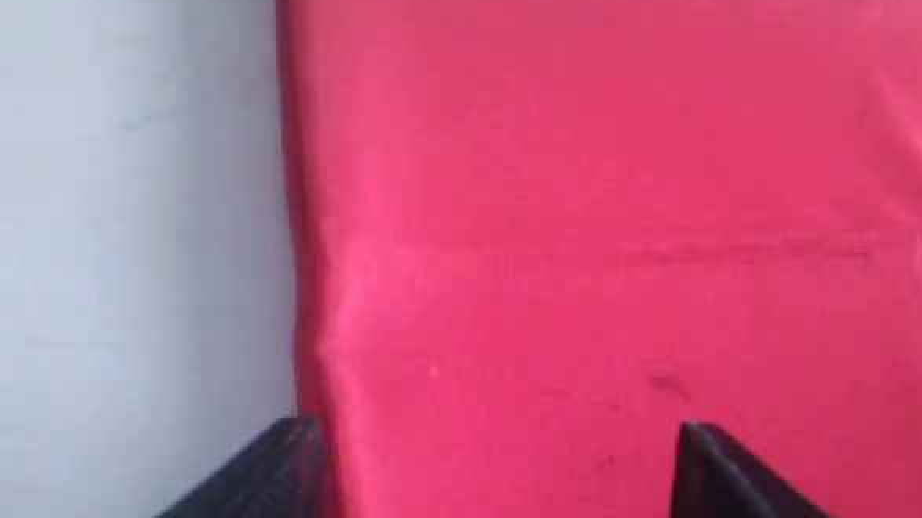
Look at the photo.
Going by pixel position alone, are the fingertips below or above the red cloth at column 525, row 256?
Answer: below
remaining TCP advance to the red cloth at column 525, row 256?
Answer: 9.5 centimeters
